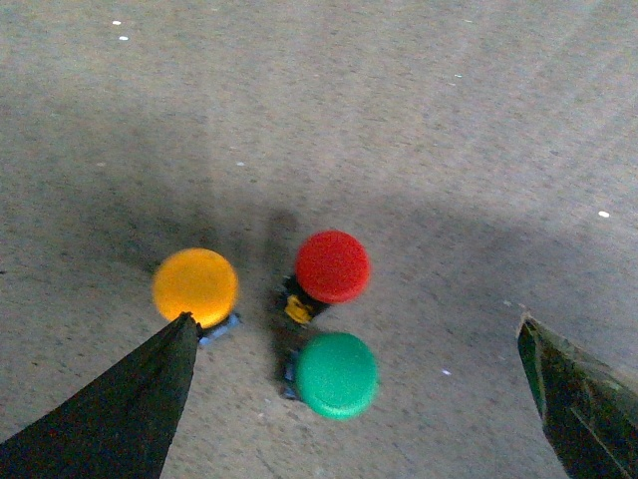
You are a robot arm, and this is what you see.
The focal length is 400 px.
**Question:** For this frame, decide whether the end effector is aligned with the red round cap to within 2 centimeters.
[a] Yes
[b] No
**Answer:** b

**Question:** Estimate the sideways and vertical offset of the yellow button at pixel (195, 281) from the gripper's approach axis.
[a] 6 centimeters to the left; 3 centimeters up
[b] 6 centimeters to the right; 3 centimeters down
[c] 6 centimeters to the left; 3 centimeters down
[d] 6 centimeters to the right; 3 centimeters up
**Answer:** c

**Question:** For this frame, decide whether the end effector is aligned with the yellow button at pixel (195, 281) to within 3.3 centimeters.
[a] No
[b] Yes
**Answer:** a

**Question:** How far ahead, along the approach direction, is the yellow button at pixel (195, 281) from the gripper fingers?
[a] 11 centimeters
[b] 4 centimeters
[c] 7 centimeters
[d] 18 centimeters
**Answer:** c

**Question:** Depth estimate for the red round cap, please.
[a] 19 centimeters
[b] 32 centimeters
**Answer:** a

